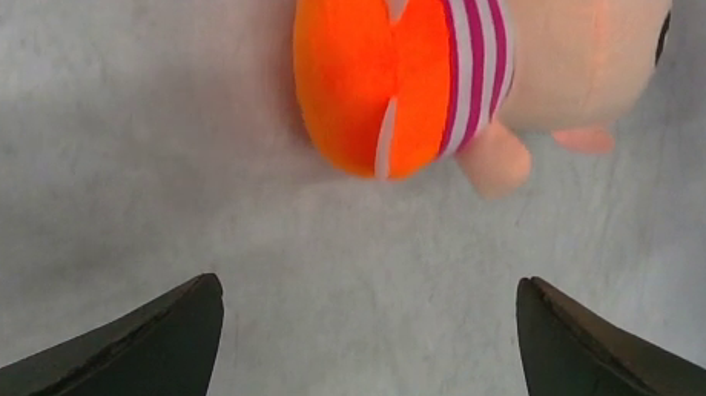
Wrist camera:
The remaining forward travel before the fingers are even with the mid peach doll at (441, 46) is 9 centimetres.
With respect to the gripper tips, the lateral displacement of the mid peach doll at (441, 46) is 2 centimetres to the right.
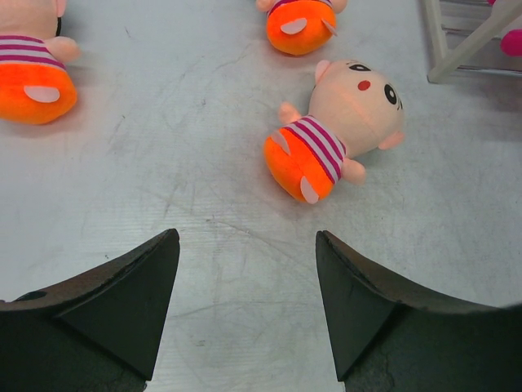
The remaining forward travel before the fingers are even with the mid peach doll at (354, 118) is 19 centimetres.
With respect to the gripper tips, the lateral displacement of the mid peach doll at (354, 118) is 10 centimetres to the right.
